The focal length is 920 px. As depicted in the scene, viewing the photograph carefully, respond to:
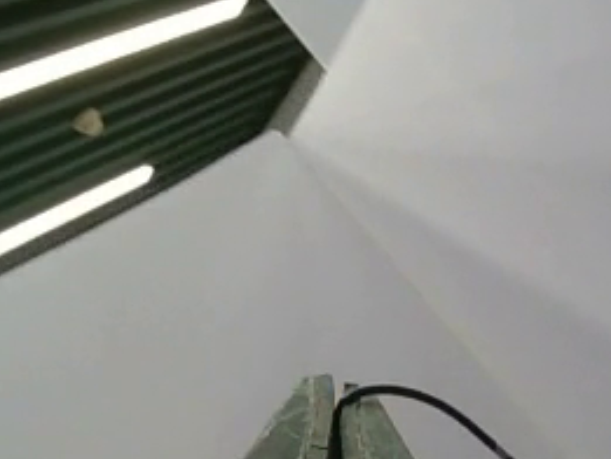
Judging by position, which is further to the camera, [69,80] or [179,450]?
[69,80]

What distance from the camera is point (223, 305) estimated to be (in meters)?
0.893

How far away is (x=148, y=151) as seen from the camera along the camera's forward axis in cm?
421.8

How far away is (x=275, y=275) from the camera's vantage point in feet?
3.087

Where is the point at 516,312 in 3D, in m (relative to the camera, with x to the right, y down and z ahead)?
(0.213, 0.084, 0.917)

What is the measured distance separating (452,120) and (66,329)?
1.294 feet

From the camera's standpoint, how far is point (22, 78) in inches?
119.37

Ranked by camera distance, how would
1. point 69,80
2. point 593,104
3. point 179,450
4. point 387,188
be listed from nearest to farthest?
point 593,104 < point 179,450 < point 387,188 < point 69,80

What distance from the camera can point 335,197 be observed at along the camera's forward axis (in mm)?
1035

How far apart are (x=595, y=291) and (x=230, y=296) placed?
0.348 metres

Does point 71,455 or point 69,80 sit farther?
point 69,80

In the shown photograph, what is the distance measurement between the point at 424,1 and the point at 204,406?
0.404 m

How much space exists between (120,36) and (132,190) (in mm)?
1090

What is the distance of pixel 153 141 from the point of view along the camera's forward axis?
4190mm

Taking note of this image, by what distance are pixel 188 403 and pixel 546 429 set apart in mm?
399

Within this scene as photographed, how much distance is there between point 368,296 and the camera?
977mm

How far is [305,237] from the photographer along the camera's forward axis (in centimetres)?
98.6

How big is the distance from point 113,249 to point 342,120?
0.269 meters

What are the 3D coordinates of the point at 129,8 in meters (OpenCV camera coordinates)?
(-0.601, -0.756, 3.244)

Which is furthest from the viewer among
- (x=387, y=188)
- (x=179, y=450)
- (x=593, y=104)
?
(x=387, y=188)

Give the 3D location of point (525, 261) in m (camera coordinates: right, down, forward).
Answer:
(0.212, 0.031, 0.876)

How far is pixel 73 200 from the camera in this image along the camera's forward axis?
4015 mm

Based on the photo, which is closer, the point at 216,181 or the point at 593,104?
the point at 593,104
